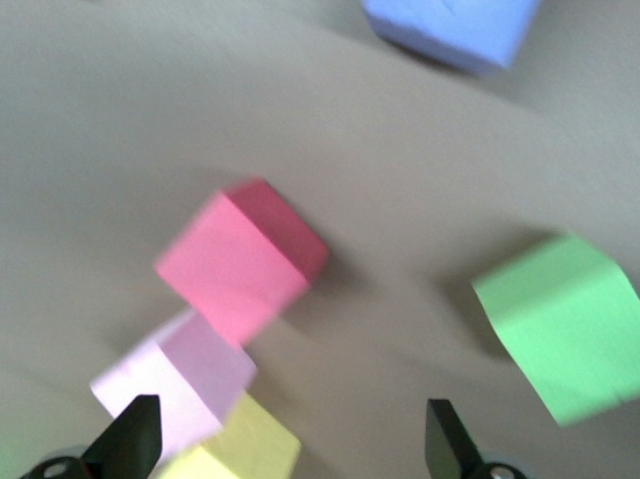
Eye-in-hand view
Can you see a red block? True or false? True
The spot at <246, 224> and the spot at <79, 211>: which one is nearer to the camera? The spot at <246, 224>
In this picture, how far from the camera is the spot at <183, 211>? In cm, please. 28.8 centimeters
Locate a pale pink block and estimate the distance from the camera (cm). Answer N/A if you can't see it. <173, 384>, 24.9 centimeters
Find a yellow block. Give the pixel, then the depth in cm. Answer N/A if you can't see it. <226, 473>, 25.8 centimeters
